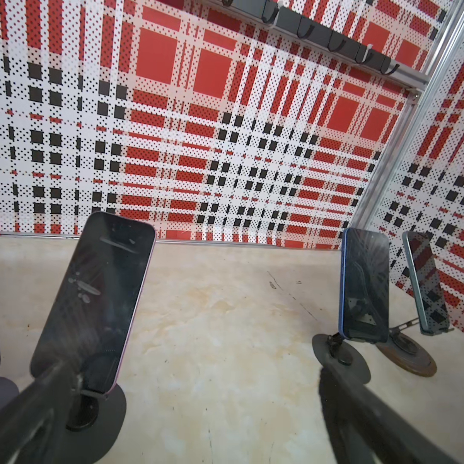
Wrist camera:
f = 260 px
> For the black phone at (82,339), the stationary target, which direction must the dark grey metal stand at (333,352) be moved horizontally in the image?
left
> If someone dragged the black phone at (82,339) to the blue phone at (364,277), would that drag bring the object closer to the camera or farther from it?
farther
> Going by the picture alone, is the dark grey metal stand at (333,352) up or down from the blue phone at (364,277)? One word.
down
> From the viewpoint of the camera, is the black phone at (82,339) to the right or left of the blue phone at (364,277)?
left
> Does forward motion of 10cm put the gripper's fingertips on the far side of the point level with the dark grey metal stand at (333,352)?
no
